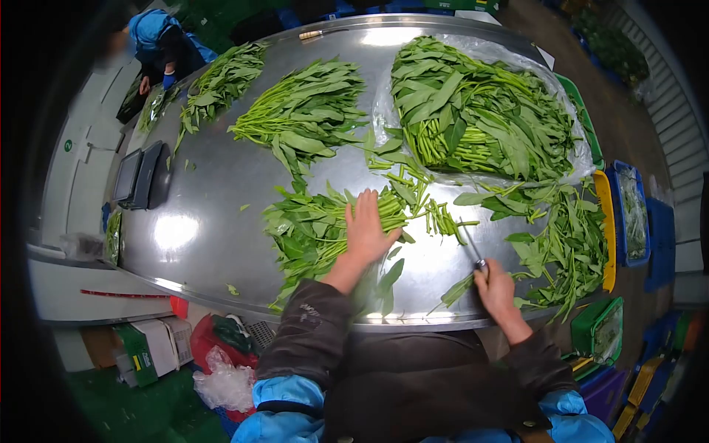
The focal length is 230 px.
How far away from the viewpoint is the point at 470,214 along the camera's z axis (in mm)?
513

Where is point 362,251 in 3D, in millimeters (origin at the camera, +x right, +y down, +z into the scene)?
(-21, 51, 420)

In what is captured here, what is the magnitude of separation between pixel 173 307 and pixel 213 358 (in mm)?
895

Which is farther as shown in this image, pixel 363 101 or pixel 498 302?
pixel 363 101

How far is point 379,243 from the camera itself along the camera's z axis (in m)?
0.428

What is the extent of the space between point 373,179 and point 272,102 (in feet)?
1.341

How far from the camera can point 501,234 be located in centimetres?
51.0

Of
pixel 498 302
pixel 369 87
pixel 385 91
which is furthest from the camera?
pixel 369 87

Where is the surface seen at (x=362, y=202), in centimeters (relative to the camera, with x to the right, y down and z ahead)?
(-2.4, -4.3, 47.4)

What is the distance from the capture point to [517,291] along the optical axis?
49.0 cm

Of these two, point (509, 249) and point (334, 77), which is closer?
point (509, 249)

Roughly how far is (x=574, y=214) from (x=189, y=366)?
249.1cm

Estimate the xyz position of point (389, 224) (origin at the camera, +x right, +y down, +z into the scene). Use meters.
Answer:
(0.035, 0.001, 0.497)

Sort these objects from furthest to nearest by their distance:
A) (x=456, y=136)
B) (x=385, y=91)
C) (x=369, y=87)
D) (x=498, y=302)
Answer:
(x=369, y=87)
(x=385, y=91)
(x=456, y=136)
(x=498, y=302)

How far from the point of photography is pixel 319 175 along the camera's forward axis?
1.865 feet

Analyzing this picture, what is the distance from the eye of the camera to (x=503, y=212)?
0.515 meters

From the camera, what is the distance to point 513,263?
1.646ft

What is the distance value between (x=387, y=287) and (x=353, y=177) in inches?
10.98

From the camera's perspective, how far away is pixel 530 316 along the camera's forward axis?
44.7 centimetres

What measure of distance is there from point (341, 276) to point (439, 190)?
1.018 ft

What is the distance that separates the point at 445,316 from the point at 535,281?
26.9 centimetres

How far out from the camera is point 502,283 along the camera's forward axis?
1.306 feet

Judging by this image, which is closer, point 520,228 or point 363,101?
point 520,228
